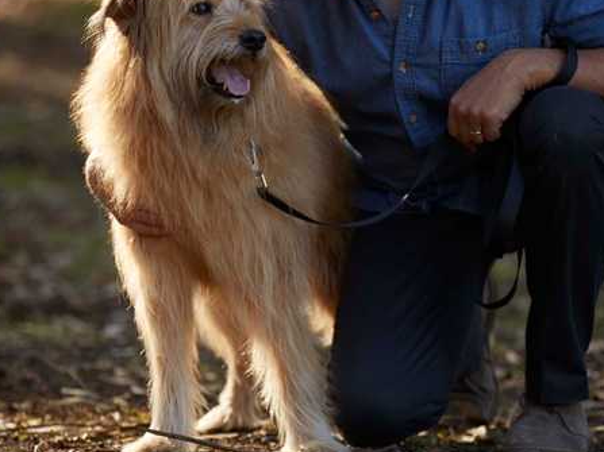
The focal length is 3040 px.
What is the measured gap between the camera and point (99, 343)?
1277 centimetres

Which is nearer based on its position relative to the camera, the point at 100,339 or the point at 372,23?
the point at 372,23

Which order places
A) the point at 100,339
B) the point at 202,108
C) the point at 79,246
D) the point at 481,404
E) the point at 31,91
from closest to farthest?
the point at 202,108 → the point at 481,404 → the point at 100,339 → the point at 79,246 → the point at 31,91

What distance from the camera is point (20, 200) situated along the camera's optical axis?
60.1ft

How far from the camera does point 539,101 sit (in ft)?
29.5

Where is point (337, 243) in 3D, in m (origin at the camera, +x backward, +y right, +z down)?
(-9.80, 0.11, 0.06)

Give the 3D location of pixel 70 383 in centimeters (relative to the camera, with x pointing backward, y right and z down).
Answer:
(-1132, -86, 59)

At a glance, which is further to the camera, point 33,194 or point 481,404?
point 33,194

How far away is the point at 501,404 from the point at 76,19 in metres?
21.5

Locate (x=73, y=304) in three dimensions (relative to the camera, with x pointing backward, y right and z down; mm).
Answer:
(-14118, -1062, 364)

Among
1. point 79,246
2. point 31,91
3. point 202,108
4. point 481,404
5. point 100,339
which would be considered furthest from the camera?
point 31,91

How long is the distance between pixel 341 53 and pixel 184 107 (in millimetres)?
841

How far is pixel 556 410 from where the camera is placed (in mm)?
9067

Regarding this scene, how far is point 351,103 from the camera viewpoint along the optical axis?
9509 millimetres

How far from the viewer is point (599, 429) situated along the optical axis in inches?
392

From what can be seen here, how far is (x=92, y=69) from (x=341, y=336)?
1284 millimetres

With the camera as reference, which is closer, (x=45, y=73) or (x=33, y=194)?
(x=33, y=194)

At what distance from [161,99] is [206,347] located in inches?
181

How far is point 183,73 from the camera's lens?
8643 millimetres

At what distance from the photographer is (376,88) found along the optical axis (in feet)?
30.7

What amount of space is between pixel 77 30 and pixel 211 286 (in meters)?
21.7

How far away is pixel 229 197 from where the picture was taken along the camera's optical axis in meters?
8.77

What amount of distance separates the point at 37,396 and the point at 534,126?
2672 millimetres
